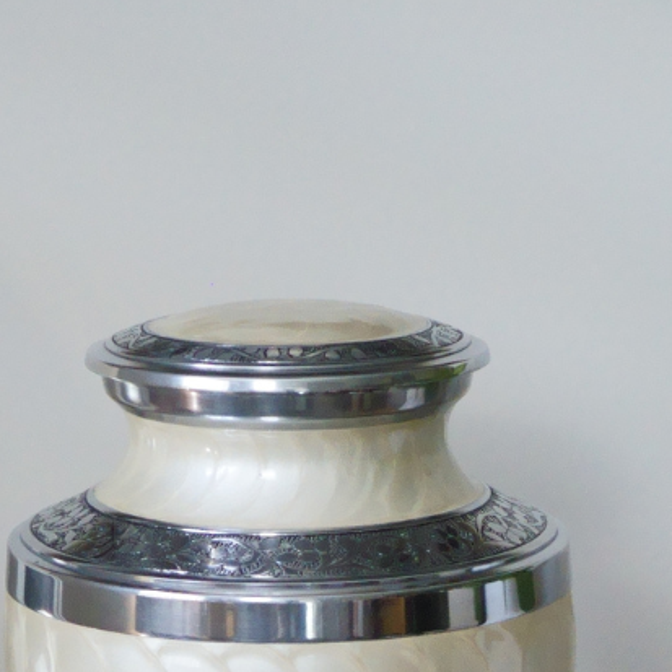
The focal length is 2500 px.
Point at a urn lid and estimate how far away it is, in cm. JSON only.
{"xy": [288, 363], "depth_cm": 75.0}
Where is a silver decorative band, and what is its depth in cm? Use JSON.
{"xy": [288, 575], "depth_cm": 74.6}
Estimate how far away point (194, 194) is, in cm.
97.8
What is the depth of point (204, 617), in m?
0.743
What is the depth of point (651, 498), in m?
0.990
